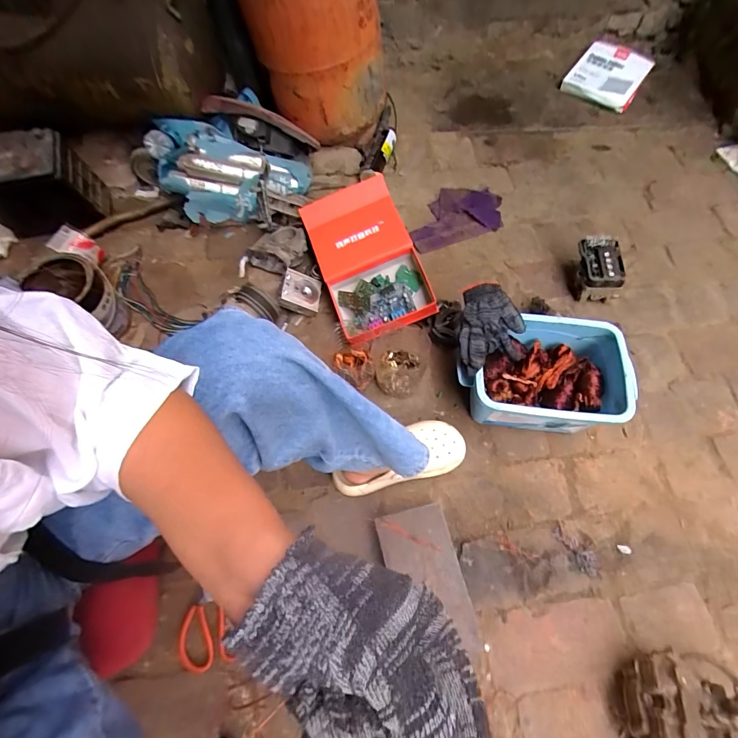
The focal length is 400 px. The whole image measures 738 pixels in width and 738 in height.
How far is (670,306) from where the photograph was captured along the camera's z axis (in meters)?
0.90

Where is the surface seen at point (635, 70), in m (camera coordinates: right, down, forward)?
(0.722, -0.810, 1.083)

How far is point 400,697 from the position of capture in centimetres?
15.3

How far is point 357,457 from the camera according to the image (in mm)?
621

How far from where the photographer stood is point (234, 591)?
19.8cm

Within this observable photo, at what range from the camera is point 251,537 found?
0.20 metres

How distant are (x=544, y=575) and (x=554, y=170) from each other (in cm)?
96.7

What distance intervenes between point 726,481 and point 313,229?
3.233 ft

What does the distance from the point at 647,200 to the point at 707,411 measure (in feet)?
1.84

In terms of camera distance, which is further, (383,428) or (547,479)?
(547,479)

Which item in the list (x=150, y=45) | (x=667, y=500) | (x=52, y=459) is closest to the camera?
(x=52, y=459)

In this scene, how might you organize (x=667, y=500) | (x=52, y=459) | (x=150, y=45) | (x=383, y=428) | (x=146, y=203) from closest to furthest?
1. (x=52, y=459)
2. (x=383, y=428)
3. (x=667, y=500)
4. (x=150, y=45)
5. (x=146, y=203)

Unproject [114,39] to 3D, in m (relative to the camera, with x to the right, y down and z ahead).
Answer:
(-0.552, -0.714, 0.865)

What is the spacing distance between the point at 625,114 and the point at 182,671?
1631mm

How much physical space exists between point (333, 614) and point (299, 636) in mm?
17

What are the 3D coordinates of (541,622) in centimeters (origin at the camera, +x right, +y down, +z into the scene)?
(29.1, 42.8, 67.5)

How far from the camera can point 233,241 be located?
3.427ft

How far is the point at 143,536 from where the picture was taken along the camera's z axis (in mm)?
436

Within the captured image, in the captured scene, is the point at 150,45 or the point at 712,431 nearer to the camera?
the point at 712,431

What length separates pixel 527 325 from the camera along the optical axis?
0.75 meters

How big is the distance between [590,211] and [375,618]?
118.0cm

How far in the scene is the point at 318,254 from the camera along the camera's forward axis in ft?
3.10

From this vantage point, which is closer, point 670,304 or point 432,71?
point 670,304
